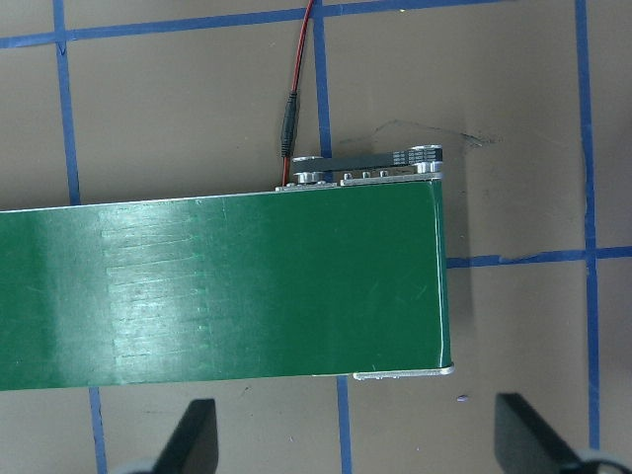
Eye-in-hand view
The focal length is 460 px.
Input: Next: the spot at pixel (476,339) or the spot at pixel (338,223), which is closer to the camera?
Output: the spot at pixel (338,223)
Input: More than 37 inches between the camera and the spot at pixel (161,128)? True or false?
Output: false
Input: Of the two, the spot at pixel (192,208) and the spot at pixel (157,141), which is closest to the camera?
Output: the spot at pixel (192,208)
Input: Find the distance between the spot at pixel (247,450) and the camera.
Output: 17.5 inches
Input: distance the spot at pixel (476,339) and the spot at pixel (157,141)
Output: 13.9 inches
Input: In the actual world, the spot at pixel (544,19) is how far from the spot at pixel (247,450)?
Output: 19.3 inches
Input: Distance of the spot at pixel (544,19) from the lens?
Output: 16.1 inches
